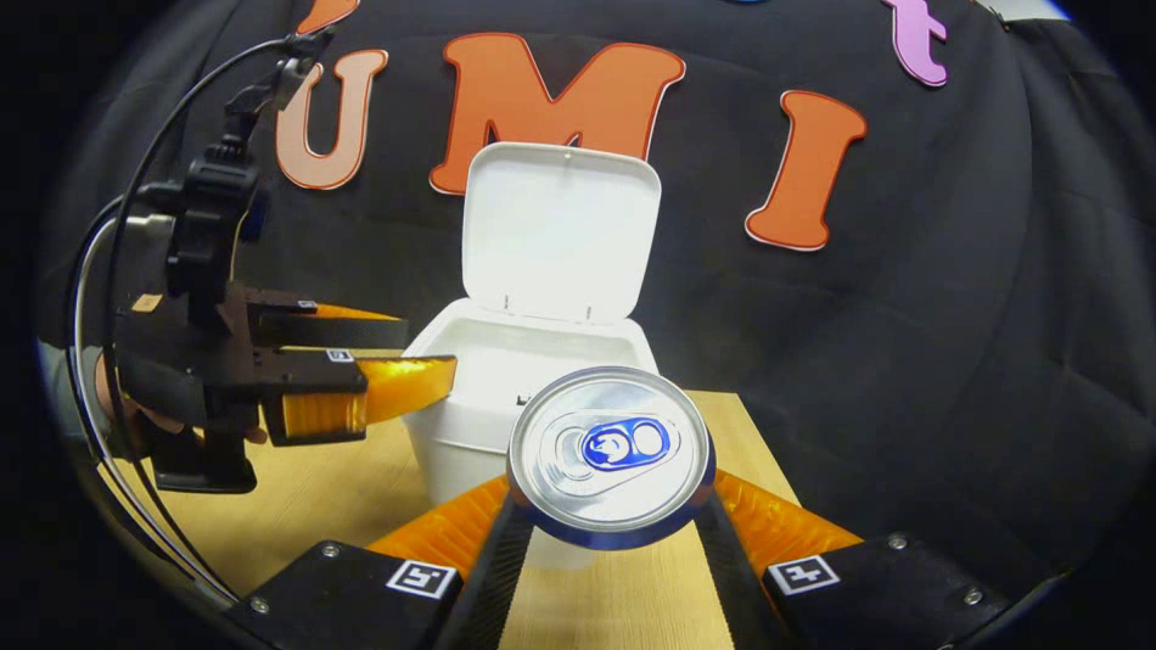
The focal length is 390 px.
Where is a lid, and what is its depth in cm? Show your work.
Location: (562, 201)
Edges: (463, 221), (649, 243)
Size in the image = √((649 − 463)² + (243 − 221)²) = 187 px
Actual size ≈ 18.5 cm
Distance from the camera = focal length × actual size / size in the image = 390 × 18.5 / 187 = 38.6 cm
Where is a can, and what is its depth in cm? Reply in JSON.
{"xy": [611, 457], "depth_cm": 10.8}
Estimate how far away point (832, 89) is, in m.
0.388
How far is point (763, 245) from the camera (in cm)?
52.8
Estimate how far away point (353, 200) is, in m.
0.466
